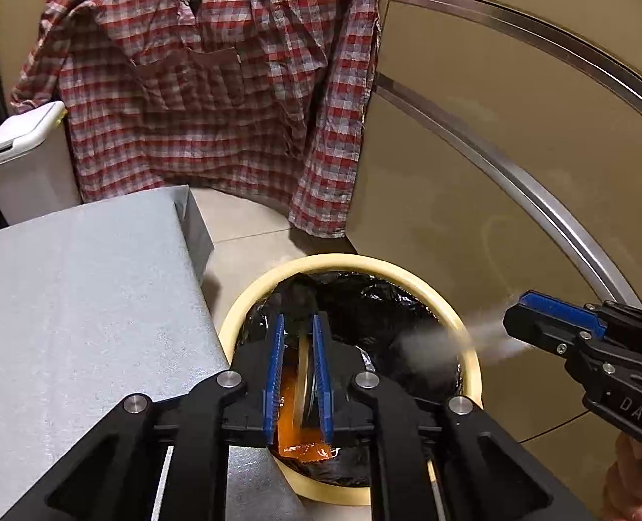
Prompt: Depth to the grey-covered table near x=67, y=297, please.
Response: Around 22.2 centimetres.

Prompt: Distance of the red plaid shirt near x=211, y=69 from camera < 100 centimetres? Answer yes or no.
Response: yes

